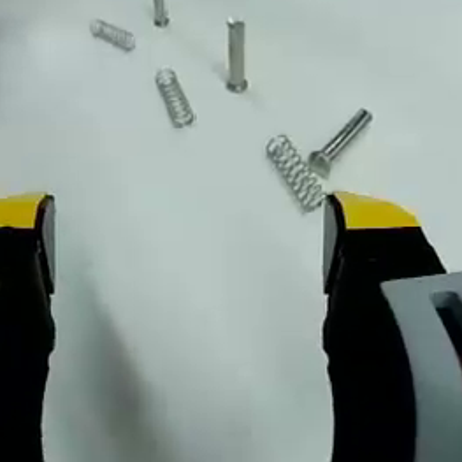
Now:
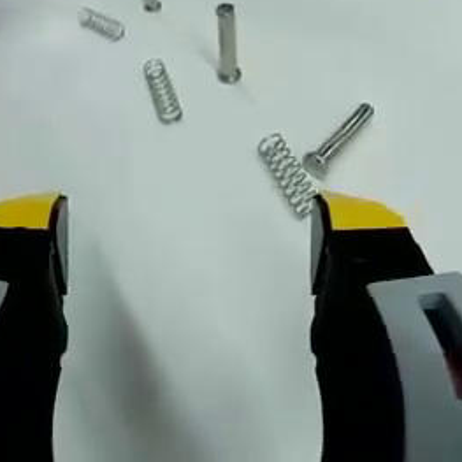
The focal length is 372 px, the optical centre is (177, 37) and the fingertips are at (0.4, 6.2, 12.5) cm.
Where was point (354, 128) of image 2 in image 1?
[353, 132]
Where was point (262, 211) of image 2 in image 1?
[269, 211]
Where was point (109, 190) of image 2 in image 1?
[119, 194]
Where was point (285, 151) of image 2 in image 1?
[291, 151]
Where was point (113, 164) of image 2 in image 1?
[128, 164]
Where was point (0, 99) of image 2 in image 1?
[15, 104]
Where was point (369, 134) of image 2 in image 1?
[367, 138]
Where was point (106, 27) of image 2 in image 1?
[118, 38]
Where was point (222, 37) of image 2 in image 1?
[231, 51]
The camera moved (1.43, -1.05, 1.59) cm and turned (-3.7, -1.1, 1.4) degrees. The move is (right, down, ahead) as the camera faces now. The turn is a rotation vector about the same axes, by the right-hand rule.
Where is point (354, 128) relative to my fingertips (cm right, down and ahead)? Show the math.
In image 1: (353, 132)
Lens distortion: significant, but it mostly cancels in the depth
Corrected for the turn = (353, 132) rotated by (3.7, 1.1, -1.4) degrees = (361, 103)
Shift in y = 103 - 128 = -25 px
Pixels from centre = 103 - 37 = 66 px
Depth = (focal length · move down - pixels from centre · move ahead) / shift = (372 · (-1.05) - 66 · 1.59) / (-25) = (-390.6 - 104.94) / (-25) = -495.54 / (-25) = 19.8 cm
Right of the camera ≈ 10.4 cm
Down from the camera ≈ 5.4 cm
From the fingertips = (right, down, depth) - fingertips = (10.4, 5.4, 19.8) - (0.4, 6.2, 12.5) = (10.0, -0.8, 7.3) cm
Between the fingers? no
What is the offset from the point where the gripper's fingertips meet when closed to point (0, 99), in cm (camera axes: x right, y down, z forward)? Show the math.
In image 1: (15, 104)
Lens distortion: too large to triangulate
Depth ≈ 27.6 cm
Right of the camera ≈ -14.4 cm
Down from the camera ≈ 5.0 cm
From the fingertips = (right, down, depth) - fingertips = (-14.4, 5.0, 27.6) - (0.4, 6.2, 12.5) = (-14.8, -1.2, 15.1) cm
Between the fingers? no
